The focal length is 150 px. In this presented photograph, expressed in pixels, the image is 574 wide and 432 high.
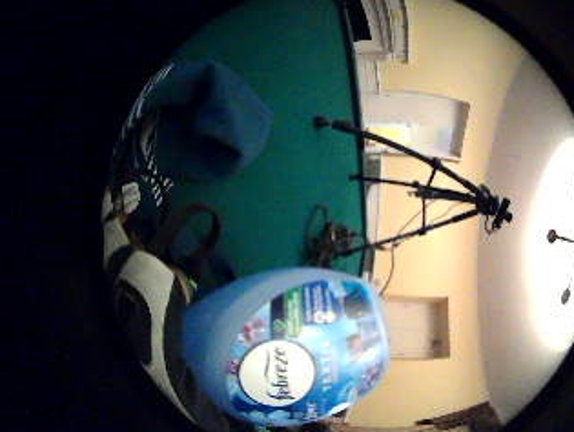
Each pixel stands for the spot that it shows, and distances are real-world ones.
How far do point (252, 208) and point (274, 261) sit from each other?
99mm

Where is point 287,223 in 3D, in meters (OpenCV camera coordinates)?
(0.000, 0.013, 0.280)

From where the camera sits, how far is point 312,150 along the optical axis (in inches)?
12.58

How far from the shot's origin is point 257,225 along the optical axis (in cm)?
22.4

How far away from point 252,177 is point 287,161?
81 millimetres

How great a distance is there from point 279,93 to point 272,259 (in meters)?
0.29

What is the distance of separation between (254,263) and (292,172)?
17.3cm

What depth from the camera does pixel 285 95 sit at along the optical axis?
0.22m

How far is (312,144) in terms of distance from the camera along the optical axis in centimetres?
31.7

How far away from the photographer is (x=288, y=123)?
0.812 feet

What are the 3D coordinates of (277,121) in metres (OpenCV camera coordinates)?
(-0.027, -0.158, 0.225)

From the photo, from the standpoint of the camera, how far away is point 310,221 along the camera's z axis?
0.34 m

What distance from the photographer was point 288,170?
0.27 metres

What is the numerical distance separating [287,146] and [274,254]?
189 millimetres

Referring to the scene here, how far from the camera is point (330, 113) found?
37.7cm

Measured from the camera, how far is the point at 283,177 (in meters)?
0.26

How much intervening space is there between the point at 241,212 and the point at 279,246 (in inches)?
3.94

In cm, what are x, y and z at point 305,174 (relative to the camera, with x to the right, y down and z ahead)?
(3.5, -8.8, 30.6)
